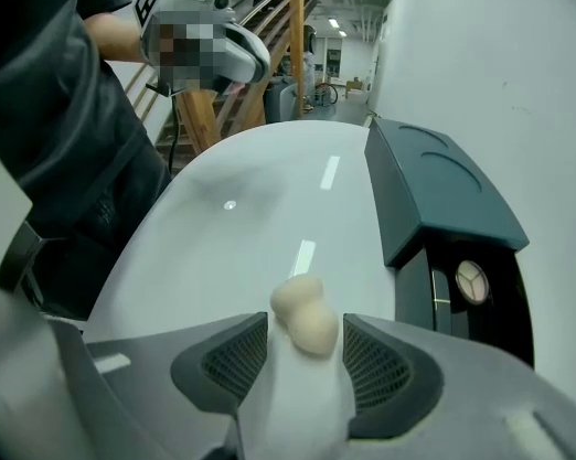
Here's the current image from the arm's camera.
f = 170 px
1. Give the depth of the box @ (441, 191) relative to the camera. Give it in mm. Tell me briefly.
Depth: 113mm.
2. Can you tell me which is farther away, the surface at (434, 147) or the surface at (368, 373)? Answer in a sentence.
That would be the surface at (434, 147).
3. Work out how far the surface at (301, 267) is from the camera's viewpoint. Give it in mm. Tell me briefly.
159mm, roughly.
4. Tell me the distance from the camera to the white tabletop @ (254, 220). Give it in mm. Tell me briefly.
Depth: 202mm.
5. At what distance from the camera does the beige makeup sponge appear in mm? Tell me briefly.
Approximately 107mm.
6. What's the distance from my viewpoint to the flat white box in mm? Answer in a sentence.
I don't see a flat white box.
